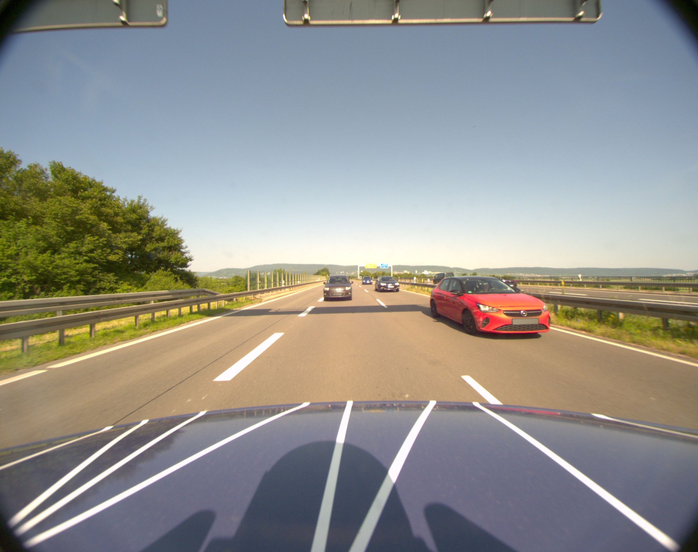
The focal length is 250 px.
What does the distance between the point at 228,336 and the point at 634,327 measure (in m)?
10.5

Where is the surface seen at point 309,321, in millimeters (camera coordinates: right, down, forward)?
(-1527, 1599, 9181)

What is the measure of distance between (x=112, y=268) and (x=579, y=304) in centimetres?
2142

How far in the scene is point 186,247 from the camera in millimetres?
22920

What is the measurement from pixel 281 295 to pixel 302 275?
1899 cm

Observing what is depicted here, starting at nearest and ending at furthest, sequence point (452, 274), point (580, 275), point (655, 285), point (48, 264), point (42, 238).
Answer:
point (48, 264)
point (42, 238)
point (655, 285)
point (580, 275)
point (452, 274)

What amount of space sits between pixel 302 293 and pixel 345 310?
14785 millimetres

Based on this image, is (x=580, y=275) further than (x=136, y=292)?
Yes

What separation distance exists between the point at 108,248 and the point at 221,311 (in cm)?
766

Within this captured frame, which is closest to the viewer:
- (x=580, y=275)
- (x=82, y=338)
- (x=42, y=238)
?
(x=82, y=338)

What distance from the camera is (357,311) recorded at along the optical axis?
11522 mm

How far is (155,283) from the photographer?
50.7 feet

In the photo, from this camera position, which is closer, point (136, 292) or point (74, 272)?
point (74, 272)

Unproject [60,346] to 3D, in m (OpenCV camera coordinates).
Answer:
(-7.76, 1.80, 6.57)

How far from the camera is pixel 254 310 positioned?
1305cm

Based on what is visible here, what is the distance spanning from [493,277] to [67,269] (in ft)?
142

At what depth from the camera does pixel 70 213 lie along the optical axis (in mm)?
11629

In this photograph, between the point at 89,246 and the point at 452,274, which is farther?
the point at 452,274

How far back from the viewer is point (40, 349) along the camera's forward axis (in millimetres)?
6542

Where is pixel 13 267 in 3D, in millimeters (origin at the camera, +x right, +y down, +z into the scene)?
(-13560, -440, 9875)

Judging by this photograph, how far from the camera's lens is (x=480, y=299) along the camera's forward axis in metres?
7.45

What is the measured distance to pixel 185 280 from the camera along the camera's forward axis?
2276 cm

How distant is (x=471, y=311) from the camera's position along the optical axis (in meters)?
7.31
